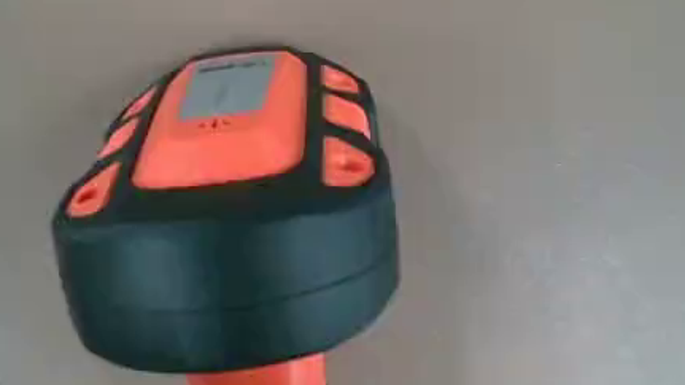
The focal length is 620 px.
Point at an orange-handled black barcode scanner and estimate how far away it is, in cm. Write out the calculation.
Pixel: (224, 236)
Endpoints: (89, 348), (376, 315)
Size in pixels = sqrt((376 - 89)**2 + (348 - 315)**2) = 289 px
Actual size ~ 5.2 cm
Distance from the camera = focal length * actual size / size in pixels = 620 * 5.2 / 289 = 11.2 cm
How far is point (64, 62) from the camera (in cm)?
18.2
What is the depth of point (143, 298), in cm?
10.4
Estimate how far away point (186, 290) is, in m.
0.103
